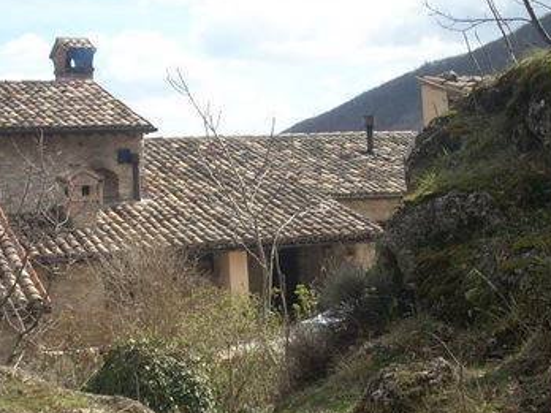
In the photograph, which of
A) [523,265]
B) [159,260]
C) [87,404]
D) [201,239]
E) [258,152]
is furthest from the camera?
[258,152]

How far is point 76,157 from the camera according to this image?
75.4 feet

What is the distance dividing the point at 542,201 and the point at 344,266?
3626mm

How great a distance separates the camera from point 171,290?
16.1 metres

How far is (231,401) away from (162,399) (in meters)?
0.89

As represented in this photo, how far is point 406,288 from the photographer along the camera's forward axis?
28.3 feet

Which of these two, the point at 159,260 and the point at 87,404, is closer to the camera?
the point at 87,404

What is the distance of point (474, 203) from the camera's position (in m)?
8.28

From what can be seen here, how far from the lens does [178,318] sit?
15.0 metres

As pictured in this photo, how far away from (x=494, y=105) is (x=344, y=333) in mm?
3016

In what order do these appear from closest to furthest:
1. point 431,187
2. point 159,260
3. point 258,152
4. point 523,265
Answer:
1. point 523,265
2. point 431,187
3. point 159,260
4. point 258,152

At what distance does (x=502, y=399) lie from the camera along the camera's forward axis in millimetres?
5379

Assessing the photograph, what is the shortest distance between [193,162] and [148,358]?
44.8 feet

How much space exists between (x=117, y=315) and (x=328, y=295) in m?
6.69

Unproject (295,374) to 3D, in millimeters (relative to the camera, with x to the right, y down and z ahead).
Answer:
(189, 1604, 8829)

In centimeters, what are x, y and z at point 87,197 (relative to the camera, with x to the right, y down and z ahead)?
(-451, -22, 2239)

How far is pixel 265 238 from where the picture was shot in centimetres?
2111

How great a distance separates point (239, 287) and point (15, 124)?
21.2 feet

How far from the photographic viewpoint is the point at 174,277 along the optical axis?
17117 millimetres

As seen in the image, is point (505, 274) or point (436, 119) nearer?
point (505, 274)

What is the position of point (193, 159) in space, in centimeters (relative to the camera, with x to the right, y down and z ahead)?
(-222, -129, 2551)

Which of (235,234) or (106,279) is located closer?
(106,279)

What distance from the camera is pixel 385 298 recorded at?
8.85 m
